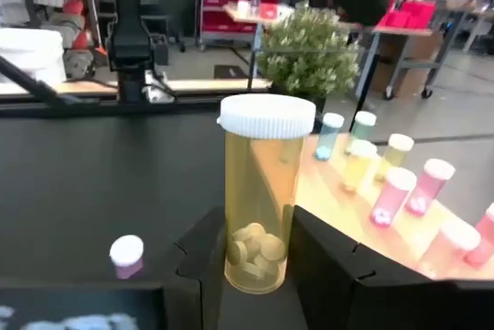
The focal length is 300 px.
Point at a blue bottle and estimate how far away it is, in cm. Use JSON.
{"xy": [332, 120], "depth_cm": 39.8}
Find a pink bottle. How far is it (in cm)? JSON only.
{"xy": [438, 170], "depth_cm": 31.9}
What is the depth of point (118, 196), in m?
0.39
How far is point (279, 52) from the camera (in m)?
0.48
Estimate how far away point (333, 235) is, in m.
0.08
